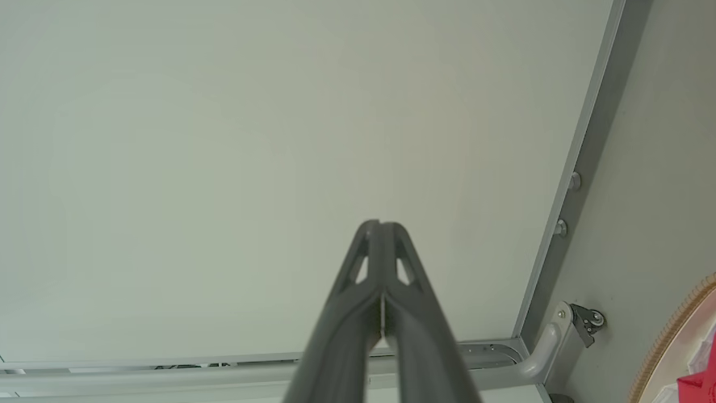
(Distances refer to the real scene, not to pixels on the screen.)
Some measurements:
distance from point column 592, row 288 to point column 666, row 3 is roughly 20 inches
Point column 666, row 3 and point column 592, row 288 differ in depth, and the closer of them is point column 666, row 3.
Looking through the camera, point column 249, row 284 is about 30 inches away.
